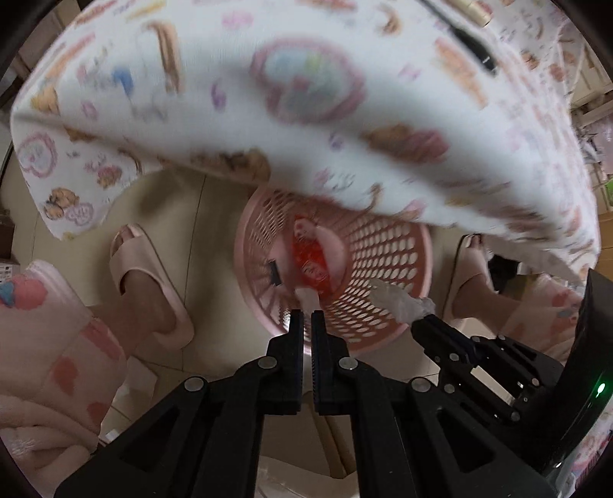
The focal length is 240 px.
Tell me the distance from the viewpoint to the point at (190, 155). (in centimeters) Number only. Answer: 8.1
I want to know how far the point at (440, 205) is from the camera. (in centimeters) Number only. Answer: 12.9
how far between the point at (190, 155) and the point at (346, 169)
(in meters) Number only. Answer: 0.067
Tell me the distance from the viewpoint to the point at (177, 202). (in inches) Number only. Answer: 17.1
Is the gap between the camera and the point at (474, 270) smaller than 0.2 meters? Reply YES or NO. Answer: NO
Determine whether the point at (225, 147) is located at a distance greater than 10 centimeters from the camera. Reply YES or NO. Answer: NO
